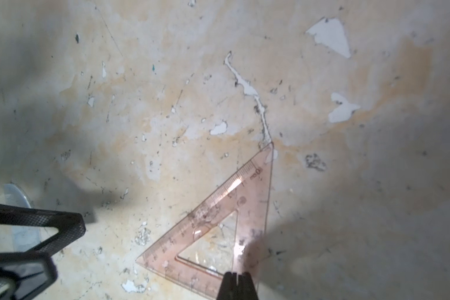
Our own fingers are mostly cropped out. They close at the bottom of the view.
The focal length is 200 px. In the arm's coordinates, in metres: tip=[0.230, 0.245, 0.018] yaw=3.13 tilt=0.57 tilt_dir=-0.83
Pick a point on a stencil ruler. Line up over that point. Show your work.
Stencil ruler: pixel (243, 194)
Spot straight below the gripper: (246, 268)
Gap right in the image ≈ -0.001 m
Gap up in the image ≈ 0.039 m
Image right, in the arm's axes = (cos(yaw), sin(yaw)) = (cos(3.13), sin(3.13)) = (-1.000, 0.012)
Image up, in the arm's axes = (-sin(yaw), cos(yaw)) = (-0.012, -1.000)
Move = gap right × image right + gap up × image up = -0.001 × (-1.000, 0.012) + 0.039 × (-0.012, -1.000) = (0.001, -0.039) m
Goal = tip + move = (0.230, 0.245) + (0.001, -0.039) = (0.231, 0.206) m
Distance to move = √(0.001² + (-0.039)²) = 0.039 m
Lined up before moving (within 0.02 m)? 0.039 ≥ 0.02, so no
